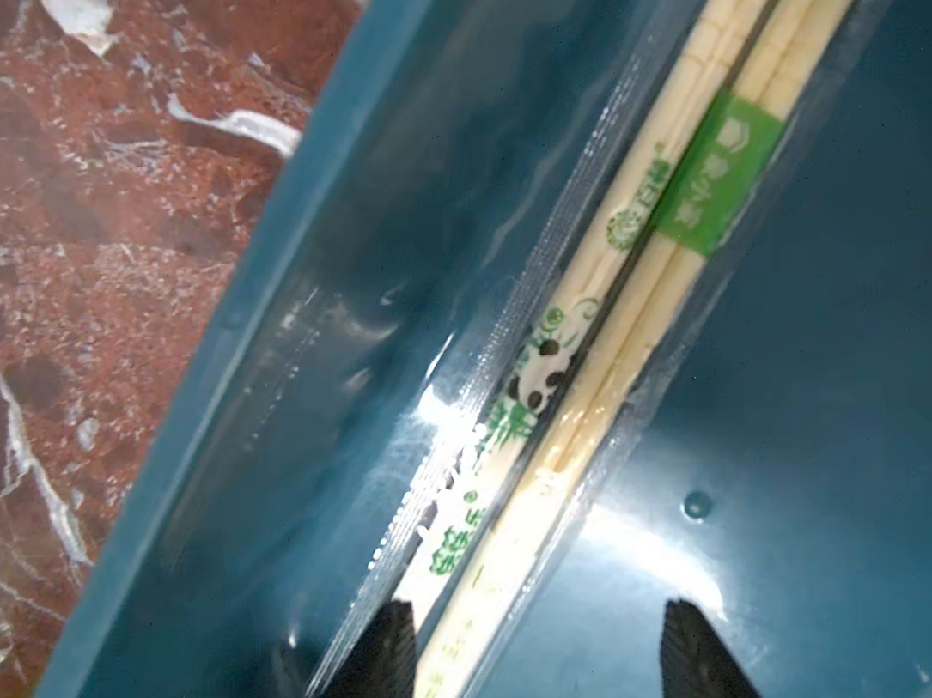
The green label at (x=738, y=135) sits 11 cm from the camera.
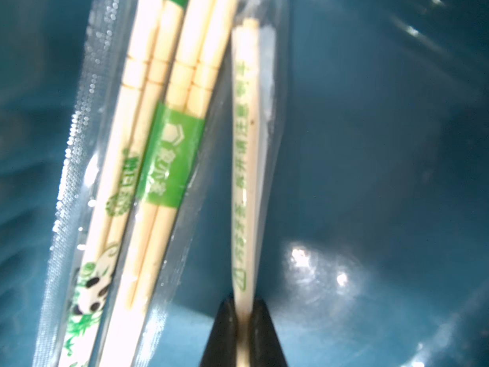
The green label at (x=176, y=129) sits 7 cm from the camera.
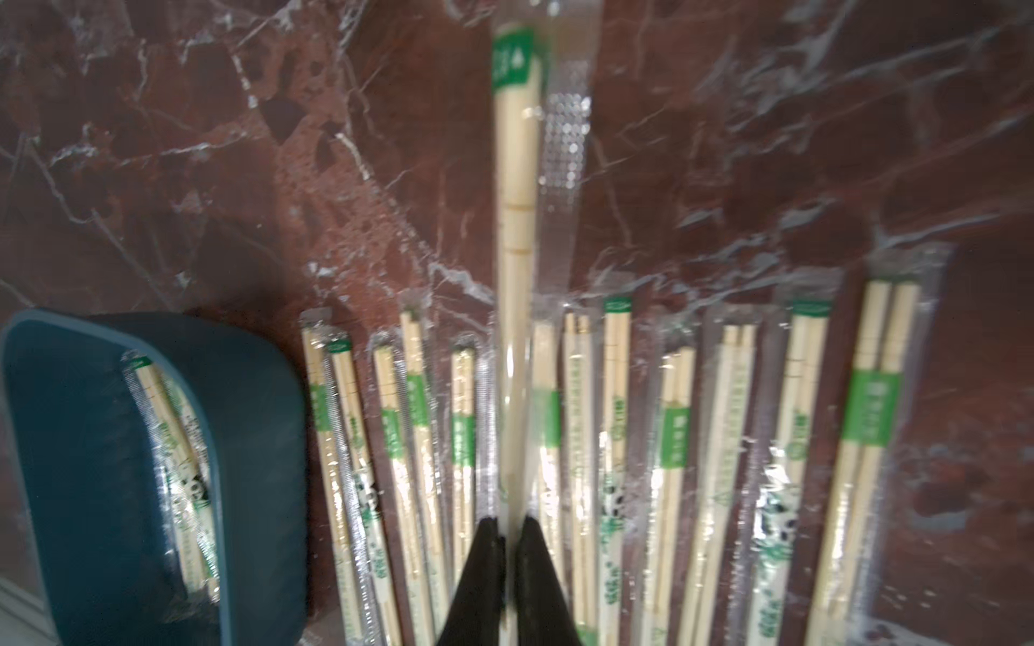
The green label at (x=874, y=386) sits 13 cm from the camera.
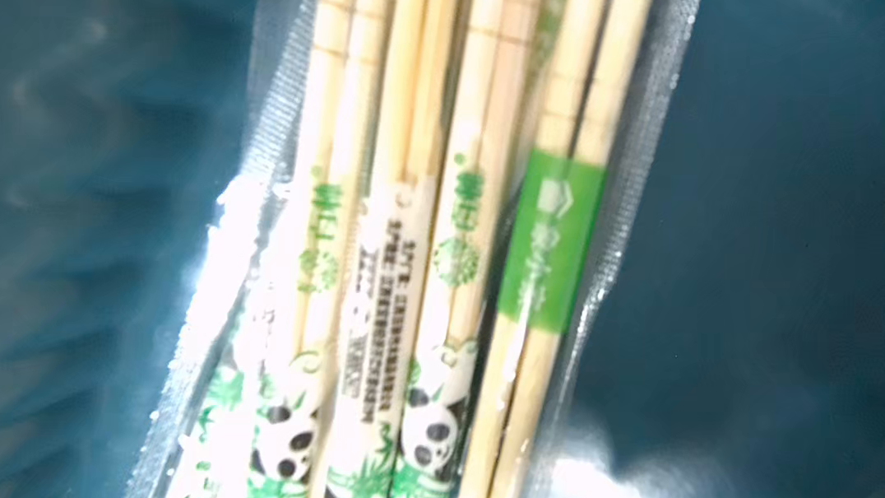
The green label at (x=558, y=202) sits 9 cm from the camera.
